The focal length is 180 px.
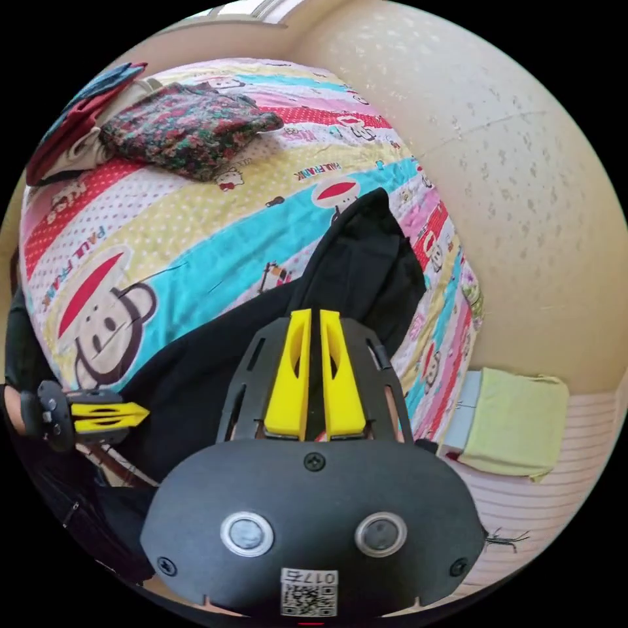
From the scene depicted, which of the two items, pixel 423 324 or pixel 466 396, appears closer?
pixel 423 324

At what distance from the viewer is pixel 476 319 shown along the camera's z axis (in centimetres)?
97.5

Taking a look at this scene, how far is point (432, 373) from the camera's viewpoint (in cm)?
62.0

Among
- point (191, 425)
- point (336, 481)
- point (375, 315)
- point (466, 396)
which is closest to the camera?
point (336, 481)

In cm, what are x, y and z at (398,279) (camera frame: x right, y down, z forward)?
(21.8, -10.2, 43.3)

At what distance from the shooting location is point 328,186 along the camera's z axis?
0.381 meters

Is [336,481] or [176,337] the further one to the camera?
[176,337]

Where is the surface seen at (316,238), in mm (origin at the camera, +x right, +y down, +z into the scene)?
(6, -170, 363)

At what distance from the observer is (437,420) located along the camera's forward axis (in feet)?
2.159

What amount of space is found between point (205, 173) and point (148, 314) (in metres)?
0.256

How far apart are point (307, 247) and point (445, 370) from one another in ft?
2.669

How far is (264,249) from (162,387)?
27.8 centimetres

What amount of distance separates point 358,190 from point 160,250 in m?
0.507

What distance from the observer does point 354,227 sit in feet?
1.239

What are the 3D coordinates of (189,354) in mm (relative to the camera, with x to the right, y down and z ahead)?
(-173, 50, 218)

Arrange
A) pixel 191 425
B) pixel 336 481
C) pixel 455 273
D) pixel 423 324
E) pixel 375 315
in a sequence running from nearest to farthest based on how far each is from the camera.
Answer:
pixel 336 481, pixel 191 425, pixel 375 315, pixel 423 324, pixel 455 273

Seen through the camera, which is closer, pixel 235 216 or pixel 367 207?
pixel 235 216

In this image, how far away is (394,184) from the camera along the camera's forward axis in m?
0.570

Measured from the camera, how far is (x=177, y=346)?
0.692ft

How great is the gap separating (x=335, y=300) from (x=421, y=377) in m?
0.484

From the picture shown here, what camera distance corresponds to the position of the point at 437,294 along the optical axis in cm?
67.1

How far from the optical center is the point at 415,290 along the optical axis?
521mm

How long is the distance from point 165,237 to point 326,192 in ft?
1.175
